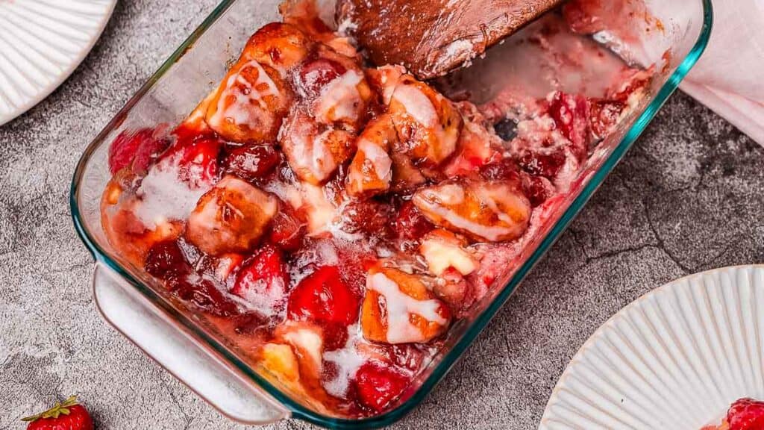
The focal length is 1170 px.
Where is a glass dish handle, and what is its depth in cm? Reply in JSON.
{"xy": [180, 351], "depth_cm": 59.7}
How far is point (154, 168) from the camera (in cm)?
64.0
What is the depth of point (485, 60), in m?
0.694
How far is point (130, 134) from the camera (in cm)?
63.2
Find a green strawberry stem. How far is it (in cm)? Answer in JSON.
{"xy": [55, 410], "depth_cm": 67.7}
